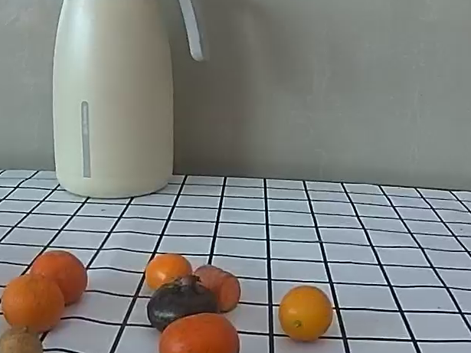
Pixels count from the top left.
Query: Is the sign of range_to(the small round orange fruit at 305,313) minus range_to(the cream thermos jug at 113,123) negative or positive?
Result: Negative
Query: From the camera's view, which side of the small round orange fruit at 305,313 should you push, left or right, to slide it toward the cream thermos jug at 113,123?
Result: Right
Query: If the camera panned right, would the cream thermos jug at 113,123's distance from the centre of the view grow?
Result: Yes
